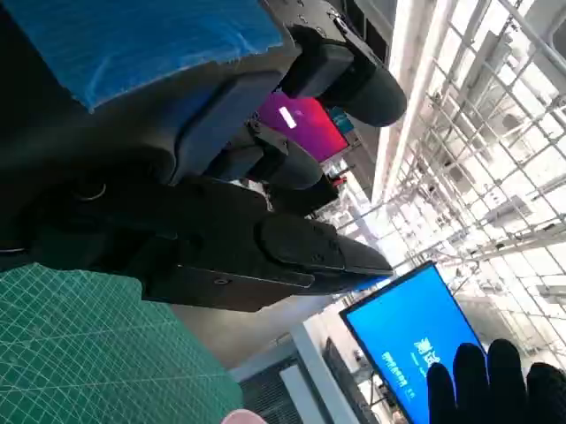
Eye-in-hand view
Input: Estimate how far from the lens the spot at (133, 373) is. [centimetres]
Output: ~35.0 centimetres
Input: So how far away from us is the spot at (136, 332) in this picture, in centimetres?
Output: ~38.9 centimetres
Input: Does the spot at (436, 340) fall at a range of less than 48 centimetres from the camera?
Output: no
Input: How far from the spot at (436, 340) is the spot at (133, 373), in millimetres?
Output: ~950 millimetres
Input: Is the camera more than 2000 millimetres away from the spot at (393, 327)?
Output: no
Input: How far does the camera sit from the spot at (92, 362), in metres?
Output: ~0.309 metres
